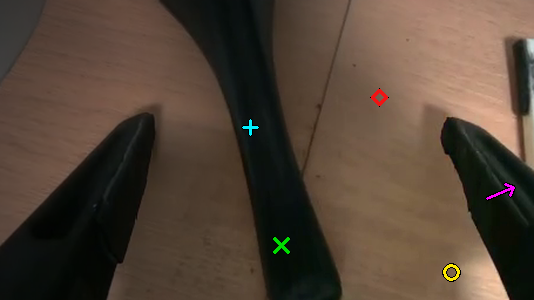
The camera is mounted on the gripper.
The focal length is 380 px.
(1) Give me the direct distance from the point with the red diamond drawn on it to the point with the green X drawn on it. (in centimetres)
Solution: roughly 6.8 centimetres
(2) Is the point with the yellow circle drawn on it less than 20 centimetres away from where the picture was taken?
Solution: yes
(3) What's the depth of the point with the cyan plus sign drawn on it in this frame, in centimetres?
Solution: roughly 12.8 centimetres
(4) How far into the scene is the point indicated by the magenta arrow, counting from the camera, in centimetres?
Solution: roughly 9.1 centimetres
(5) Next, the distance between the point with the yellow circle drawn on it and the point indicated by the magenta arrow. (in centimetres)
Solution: roughly 5.8 centimetres
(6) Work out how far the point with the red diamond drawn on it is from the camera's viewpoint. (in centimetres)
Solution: roughly 14.6 centimetres
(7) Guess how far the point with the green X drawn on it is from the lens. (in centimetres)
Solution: roughly 12.2 centimetres
